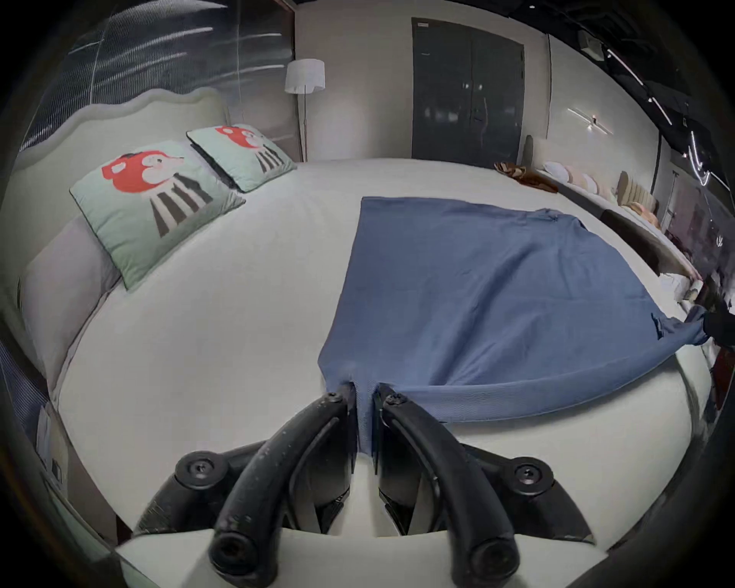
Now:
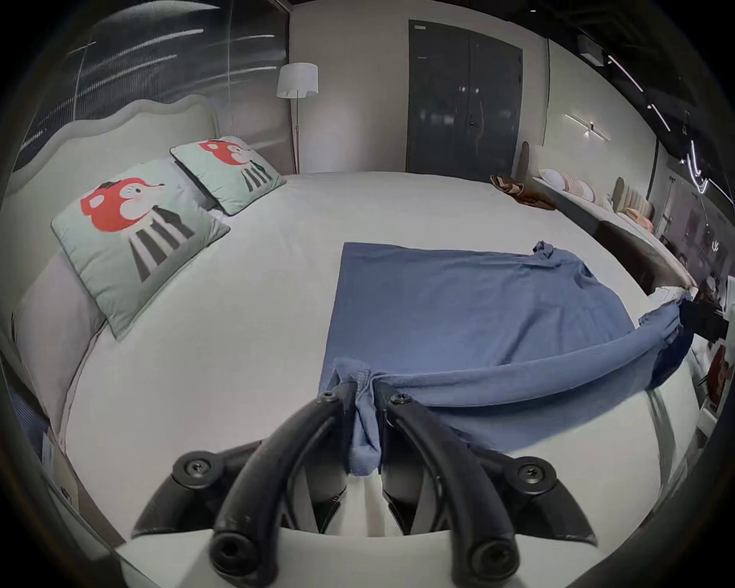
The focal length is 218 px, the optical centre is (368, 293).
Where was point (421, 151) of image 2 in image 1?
[426, 146]
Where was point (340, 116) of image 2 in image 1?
[347, 111]
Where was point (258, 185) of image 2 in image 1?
[272, 167]
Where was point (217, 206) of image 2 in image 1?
[232, 184]
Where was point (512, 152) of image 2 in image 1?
[516, 147]
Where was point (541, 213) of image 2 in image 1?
[543, 193]
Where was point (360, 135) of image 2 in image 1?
[367, 130]
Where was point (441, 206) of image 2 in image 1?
[448, 183]
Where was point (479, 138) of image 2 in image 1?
[483, 132]
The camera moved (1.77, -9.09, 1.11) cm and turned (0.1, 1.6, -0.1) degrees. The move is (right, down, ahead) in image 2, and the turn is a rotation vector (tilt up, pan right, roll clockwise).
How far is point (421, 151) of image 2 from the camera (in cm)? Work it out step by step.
In image 1: (426, 146)
Lens distortion: too large to triangulate
Depth ≈ 222.2 cm
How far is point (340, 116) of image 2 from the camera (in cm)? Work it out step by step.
In image 1: (347, 111)
Lens distortion: too large to triangulate
Depth ≈ 195.2 cm
